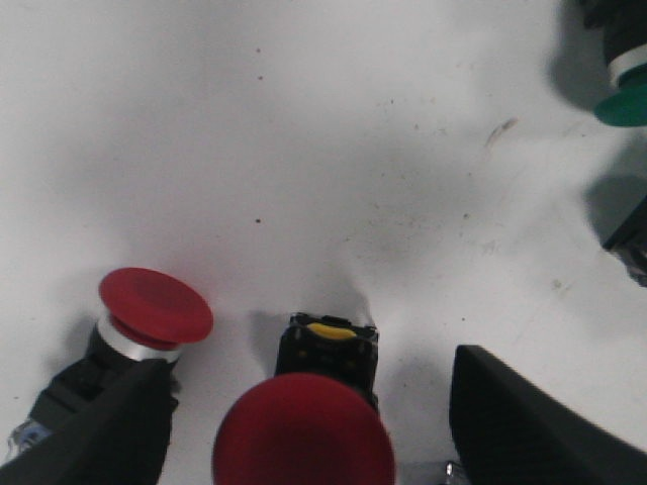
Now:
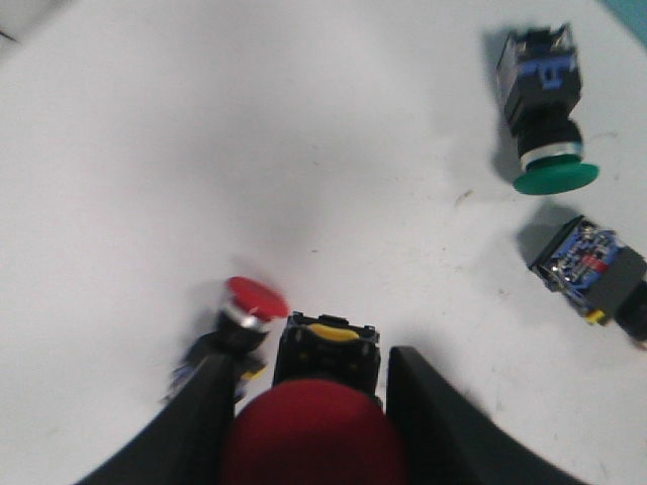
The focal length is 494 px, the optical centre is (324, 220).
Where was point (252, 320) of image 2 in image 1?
[139, 348]
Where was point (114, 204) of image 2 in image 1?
out of view
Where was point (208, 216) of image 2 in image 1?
[84, 165]
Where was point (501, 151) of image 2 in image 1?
[567, 51]
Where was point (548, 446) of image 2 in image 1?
out of view
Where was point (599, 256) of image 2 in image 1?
out of view
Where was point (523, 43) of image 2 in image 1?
out of view
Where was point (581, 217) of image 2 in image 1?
out of view
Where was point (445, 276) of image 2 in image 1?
[467, 260]
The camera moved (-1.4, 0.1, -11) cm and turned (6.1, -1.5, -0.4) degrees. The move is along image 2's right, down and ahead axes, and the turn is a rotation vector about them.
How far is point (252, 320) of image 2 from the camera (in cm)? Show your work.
Same point in image 1: (139, 348)
Lens distortion: small
With the camera's turn undone = (139, 348) rotated by (-6.1, 1.5, 0.4) degrees = (147, 403)
Parallax in x = 147 − 252 = -105 px
Pixels from centre = 147 − 324 = -177 px
Depth = (focal length × move right − pixels from centre × move ahead) ÷ parallax = (494 × (-1.4) − (-177) × (-11)) ÷ (-105) = (-691.6 − 1947) ÷ (-105) = -2638.6 ÷ (-105) = 25.1 cm
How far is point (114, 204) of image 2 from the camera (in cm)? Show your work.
Same point in image 1: out of view, so can't triangulate
Depth ≈ 29.7 cm
